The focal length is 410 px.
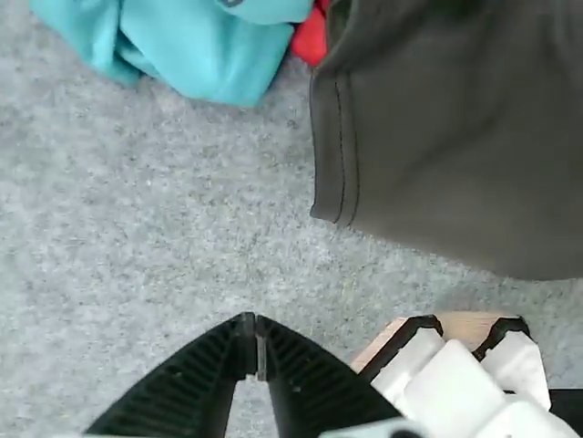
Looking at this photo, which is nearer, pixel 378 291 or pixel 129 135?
pixel 129 135

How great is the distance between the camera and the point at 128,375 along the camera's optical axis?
265 millimetres

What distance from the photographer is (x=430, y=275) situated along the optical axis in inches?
10.05

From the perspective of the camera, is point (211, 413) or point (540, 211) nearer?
point (211, 413)

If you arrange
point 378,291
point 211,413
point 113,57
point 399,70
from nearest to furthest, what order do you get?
1. point 211,413
2. point 113,57
3. point 399,70
4. point 378,291

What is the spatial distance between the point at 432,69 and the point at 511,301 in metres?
0.172

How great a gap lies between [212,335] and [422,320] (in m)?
0.186

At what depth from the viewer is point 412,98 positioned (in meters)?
0.188

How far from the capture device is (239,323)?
0.110m

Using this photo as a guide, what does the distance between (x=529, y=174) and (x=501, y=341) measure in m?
0.104

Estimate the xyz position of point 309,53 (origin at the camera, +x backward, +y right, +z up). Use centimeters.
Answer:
(-17.0, 1.1, 6.6)

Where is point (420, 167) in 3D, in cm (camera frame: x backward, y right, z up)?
(-20.6, 6.8, 2.3)

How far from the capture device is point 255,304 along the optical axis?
0.820ft

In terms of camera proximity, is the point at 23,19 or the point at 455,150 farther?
the point at 455,150

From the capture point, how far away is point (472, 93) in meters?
0.191

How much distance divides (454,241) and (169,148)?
0.161m

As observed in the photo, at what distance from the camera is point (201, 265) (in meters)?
0.232

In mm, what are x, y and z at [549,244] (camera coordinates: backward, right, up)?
(-235, 151, -17)

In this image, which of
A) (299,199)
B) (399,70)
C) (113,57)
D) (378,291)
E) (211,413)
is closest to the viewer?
(211,413)

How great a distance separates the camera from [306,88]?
0.626 ft

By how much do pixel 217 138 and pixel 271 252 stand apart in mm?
73

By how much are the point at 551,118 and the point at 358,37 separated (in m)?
0.107

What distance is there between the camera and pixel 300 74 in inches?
7.39
